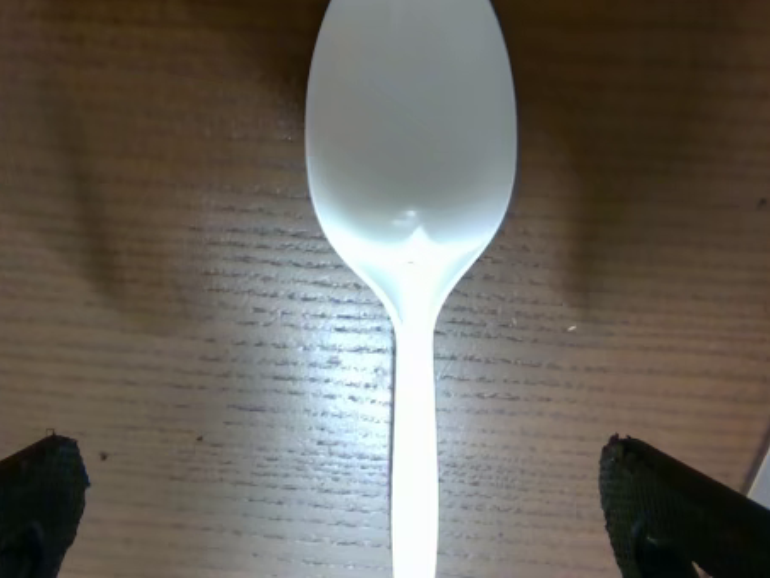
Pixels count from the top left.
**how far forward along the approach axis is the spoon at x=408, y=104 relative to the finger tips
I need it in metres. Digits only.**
0.025

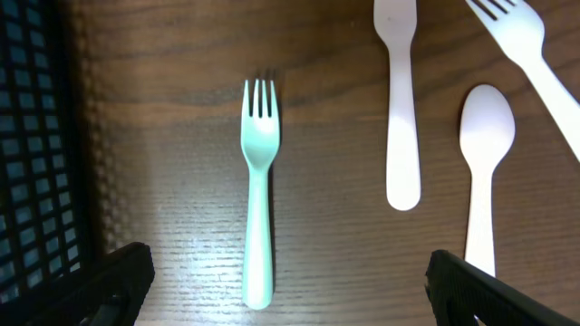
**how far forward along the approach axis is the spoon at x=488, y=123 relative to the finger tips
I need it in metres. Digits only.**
0.113

